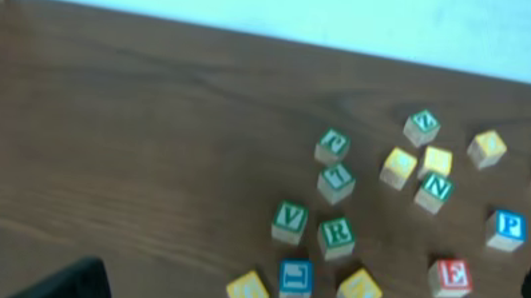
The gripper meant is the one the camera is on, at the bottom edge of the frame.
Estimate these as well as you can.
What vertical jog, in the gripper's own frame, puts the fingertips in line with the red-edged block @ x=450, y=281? 24.5 centimetres down
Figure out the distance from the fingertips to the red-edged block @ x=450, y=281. Approx. 37.0 centimetres
